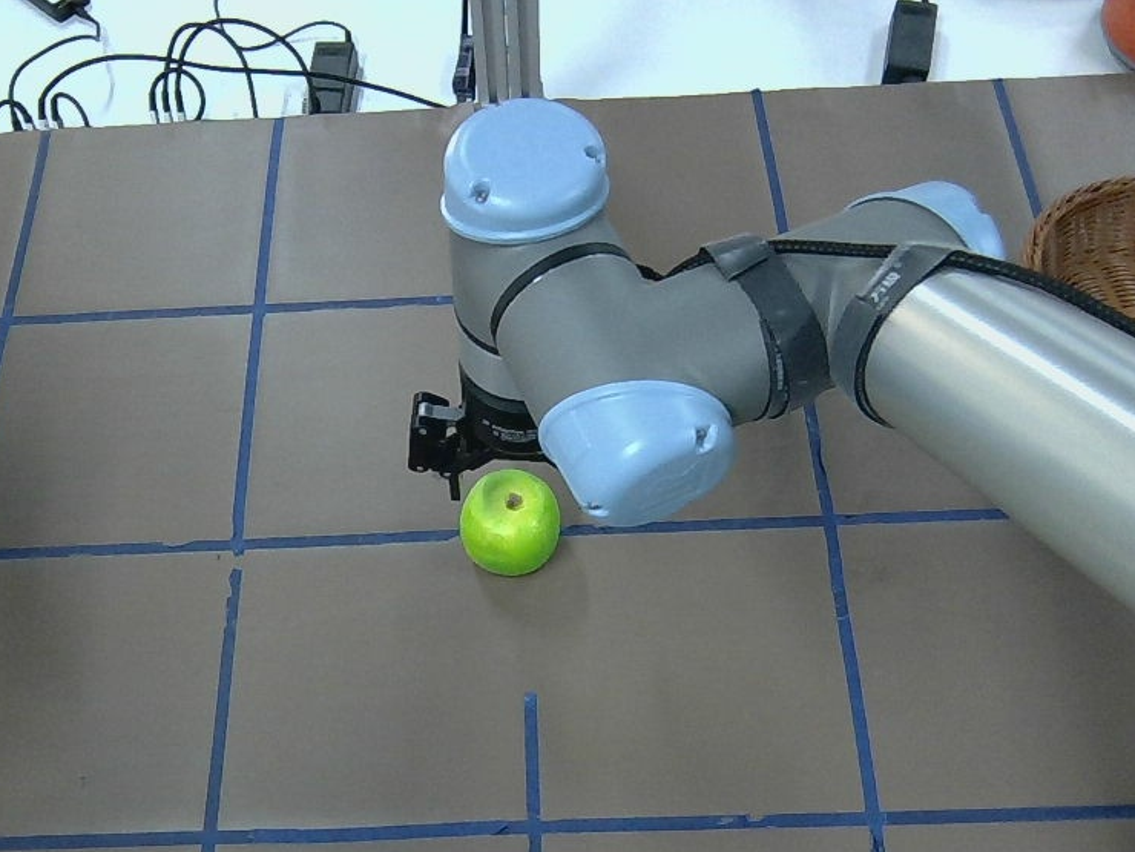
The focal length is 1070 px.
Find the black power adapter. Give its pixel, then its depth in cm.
(339, 59), 119.7 cm
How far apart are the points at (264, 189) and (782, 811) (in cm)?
74.7
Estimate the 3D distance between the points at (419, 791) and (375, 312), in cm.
44.3
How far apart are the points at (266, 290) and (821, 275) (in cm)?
65.5
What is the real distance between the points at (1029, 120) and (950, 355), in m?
0.789
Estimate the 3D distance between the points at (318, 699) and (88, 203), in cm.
57.2
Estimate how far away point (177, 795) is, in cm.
81.0
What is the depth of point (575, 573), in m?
0.867
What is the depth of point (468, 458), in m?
0.701
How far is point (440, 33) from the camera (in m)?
1.232
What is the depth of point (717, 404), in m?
0.454
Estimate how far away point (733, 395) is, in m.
0.465
